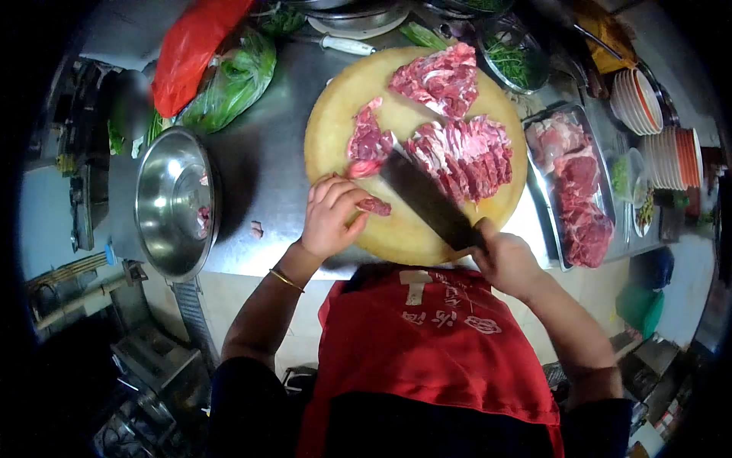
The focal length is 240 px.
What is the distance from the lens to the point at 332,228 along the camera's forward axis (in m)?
0.353

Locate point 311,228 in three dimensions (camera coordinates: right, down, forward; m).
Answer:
(-0.102, 0.001, 0.354)

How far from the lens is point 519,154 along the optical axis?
1.219 feet

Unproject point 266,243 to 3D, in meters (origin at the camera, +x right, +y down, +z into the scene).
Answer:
(-0.243, 0.035, 0.470)

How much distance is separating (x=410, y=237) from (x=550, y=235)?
33.9cm

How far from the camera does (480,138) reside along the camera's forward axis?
35.4 cm

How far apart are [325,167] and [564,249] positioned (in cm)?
53.9

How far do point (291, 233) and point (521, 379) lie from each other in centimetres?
45.8

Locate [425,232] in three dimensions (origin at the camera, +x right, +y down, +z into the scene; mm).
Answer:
(81, 9, 400)

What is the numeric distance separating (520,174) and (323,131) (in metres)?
0.373

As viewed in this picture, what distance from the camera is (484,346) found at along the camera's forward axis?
0.196 m

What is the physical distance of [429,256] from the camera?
1.340 feet

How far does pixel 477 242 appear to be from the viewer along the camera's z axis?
0.317 m

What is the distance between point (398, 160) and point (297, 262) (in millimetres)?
231

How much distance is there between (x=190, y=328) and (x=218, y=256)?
5.060ft

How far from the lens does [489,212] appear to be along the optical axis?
1.284 feet

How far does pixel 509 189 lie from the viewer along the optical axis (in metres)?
0.383

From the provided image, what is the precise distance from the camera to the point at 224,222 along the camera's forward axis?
0.459 meters
